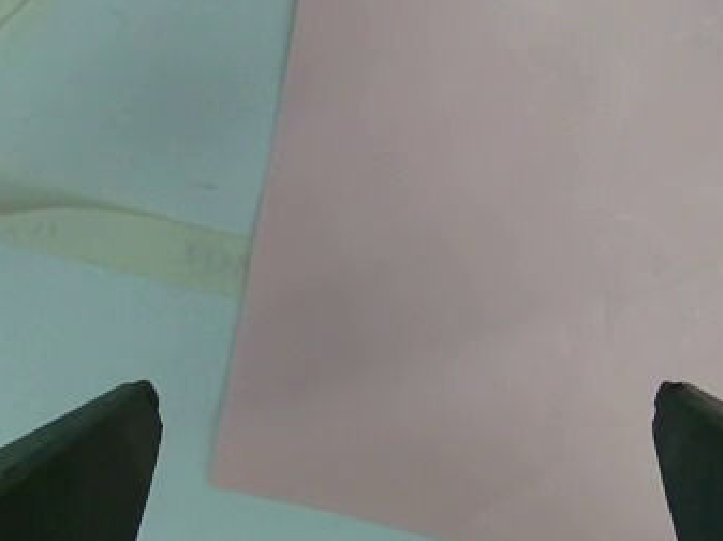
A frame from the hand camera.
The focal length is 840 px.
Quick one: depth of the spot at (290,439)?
Estimated at 34.5 centimetres.

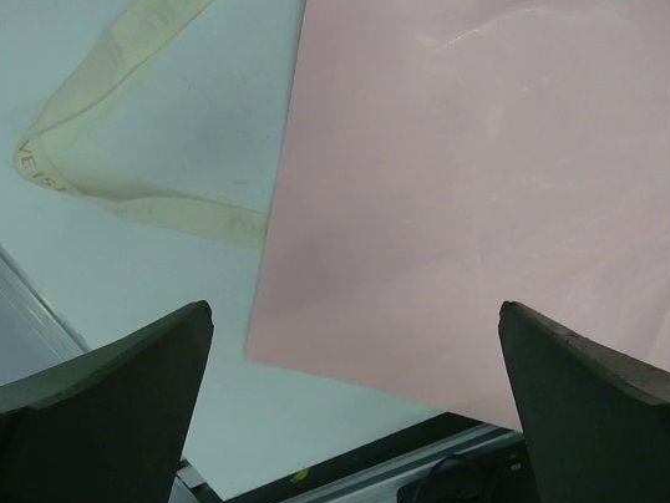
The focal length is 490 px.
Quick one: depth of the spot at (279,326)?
Estimated at 33.8 centimetres.

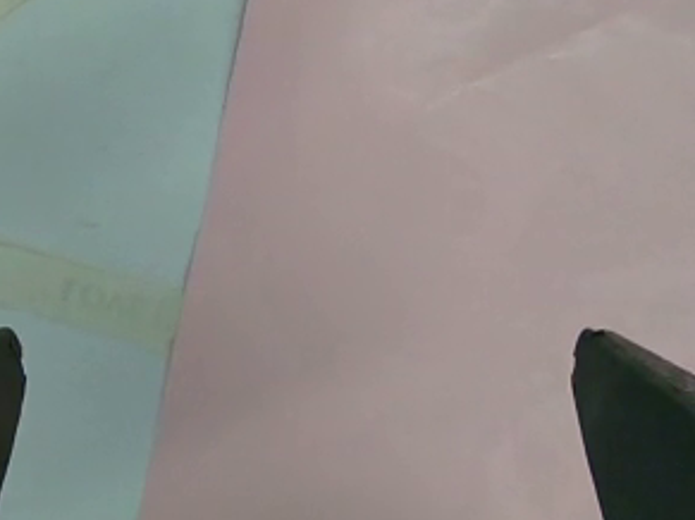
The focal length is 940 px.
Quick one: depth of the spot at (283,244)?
Estimated at 36.0 centimetres.

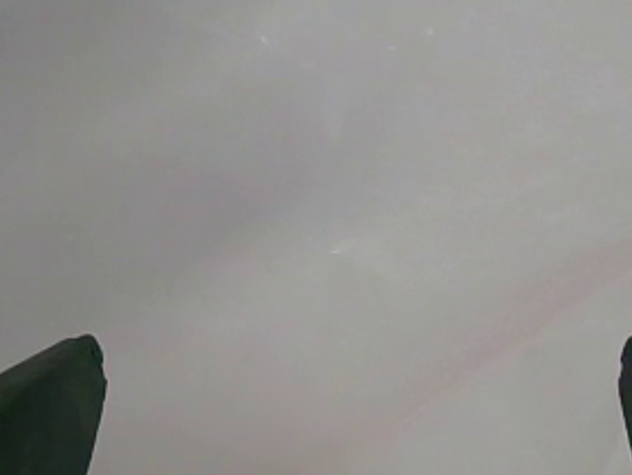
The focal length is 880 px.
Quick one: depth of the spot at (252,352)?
Estimated at 29.3 centimetres.

